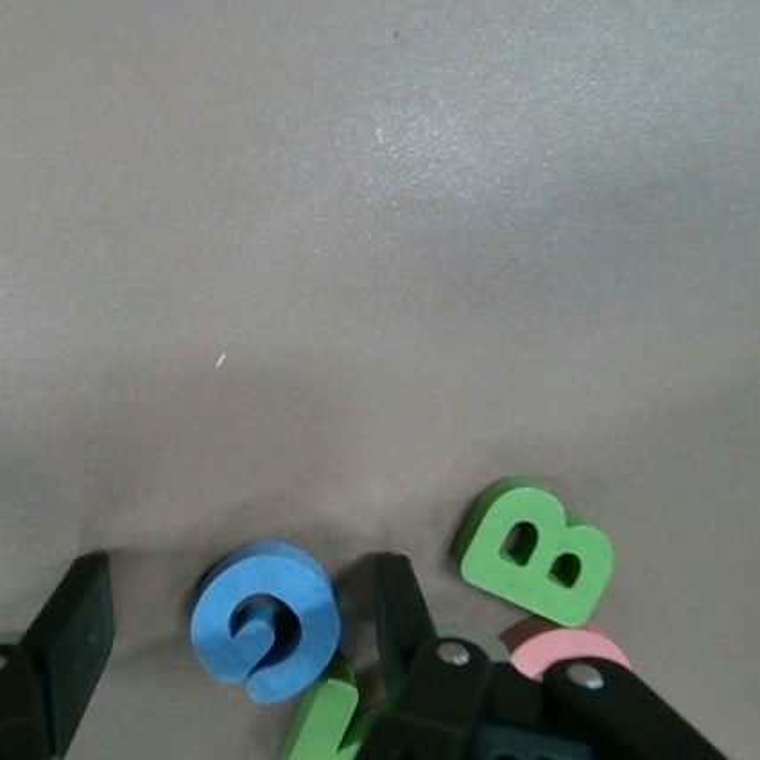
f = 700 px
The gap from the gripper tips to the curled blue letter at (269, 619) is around 0.013 metres.
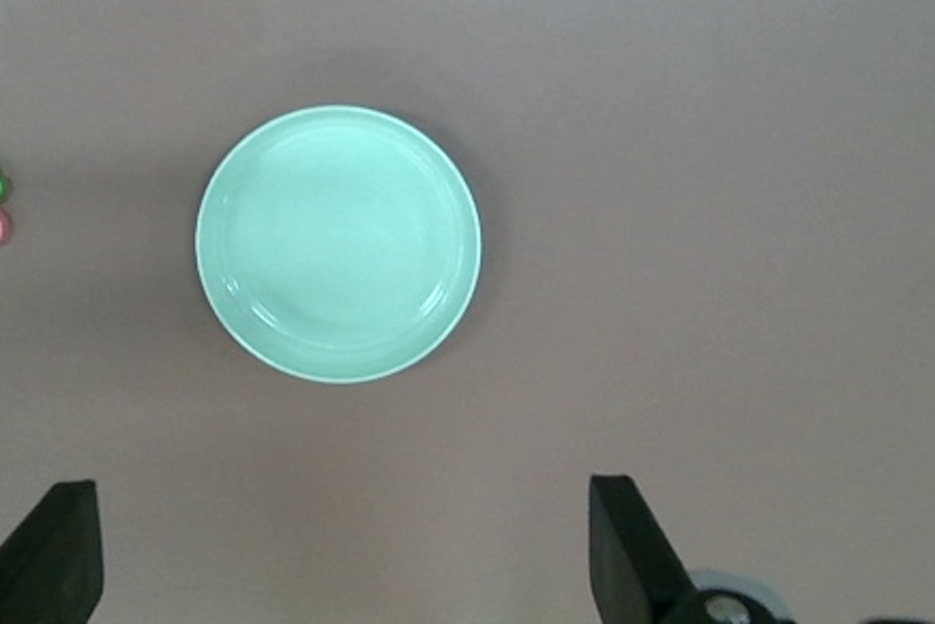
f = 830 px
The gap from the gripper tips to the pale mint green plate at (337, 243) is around 0.435 metres.
